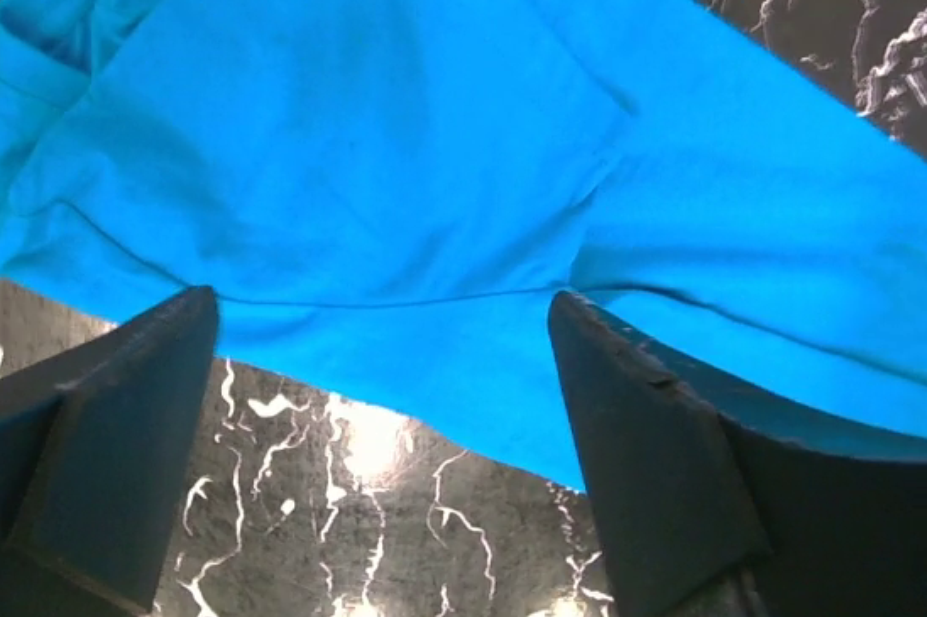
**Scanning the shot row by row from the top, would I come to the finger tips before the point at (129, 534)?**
Yes.

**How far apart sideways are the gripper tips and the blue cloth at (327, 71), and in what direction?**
Left 2.2 cm.

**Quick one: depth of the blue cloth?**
Around 24.1 cm.

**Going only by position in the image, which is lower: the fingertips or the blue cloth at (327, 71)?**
The fingertips.

